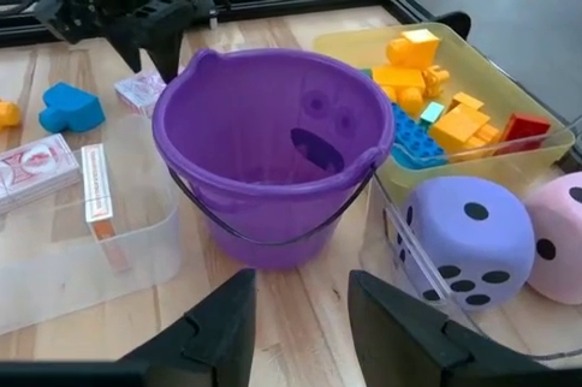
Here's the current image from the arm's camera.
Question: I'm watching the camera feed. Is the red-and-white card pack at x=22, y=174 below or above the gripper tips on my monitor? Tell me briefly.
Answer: In the frame, the red-and-white card pack at x=22, y=174 is above the gripper tips.

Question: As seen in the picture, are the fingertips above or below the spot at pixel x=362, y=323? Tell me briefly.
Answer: In the picture, the fingertips are above the spot at pixel x=362, y=323.

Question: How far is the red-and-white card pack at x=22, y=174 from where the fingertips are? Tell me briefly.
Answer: 38.4 cm from the fingertips.

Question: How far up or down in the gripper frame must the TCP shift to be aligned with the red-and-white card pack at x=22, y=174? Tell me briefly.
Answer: Move the gripper 4.1 cm down.

